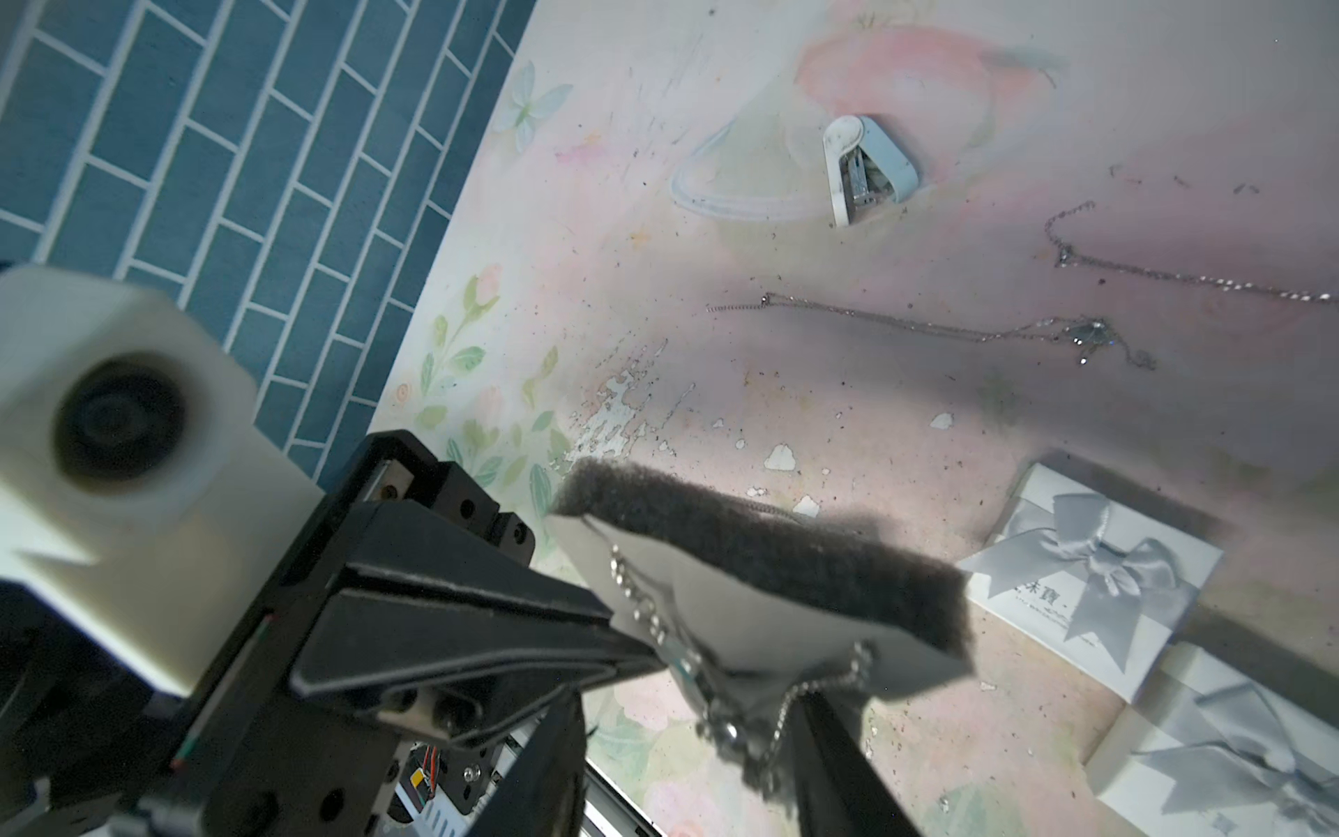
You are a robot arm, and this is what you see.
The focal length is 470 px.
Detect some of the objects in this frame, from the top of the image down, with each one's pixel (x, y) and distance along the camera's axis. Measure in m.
1. small stapler: [865, 167]; 0.324 m
2. white gift box: [1104, 584]; 0.218 m

